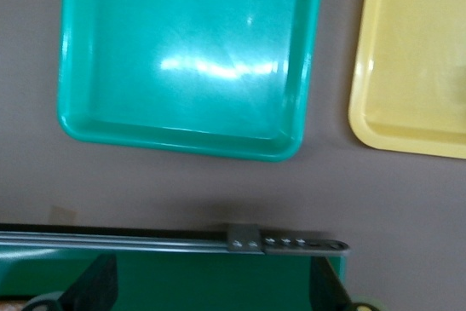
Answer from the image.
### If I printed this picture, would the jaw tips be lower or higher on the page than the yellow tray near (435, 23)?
lower

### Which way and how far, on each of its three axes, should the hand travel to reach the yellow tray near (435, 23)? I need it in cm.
right: 22cm, up: 16cm and forward: 20cm

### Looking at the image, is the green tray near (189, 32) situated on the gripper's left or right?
left

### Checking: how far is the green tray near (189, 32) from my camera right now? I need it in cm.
approx. 35cm

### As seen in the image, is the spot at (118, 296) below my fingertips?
yes

